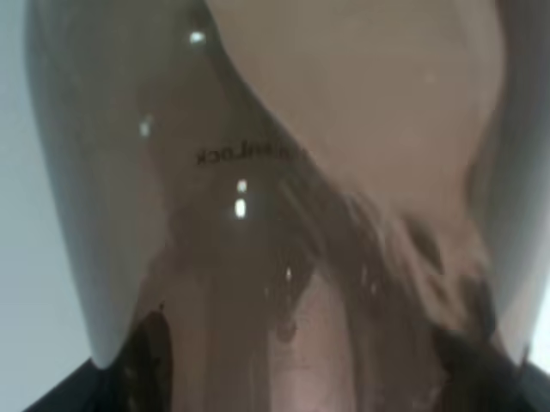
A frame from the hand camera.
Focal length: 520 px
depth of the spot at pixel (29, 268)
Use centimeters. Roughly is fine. Somewhere near 28 centimeters.
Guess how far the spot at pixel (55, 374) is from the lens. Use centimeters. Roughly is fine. Depth: 29 centimeters.
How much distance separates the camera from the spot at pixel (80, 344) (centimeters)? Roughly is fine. That's 29 centimeters.
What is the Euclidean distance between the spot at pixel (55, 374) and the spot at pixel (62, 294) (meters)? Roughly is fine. Roughly 0.04 meters in a straight line.
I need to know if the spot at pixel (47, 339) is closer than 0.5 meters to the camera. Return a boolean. True
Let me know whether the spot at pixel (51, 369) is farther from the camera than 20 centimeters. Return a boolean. True
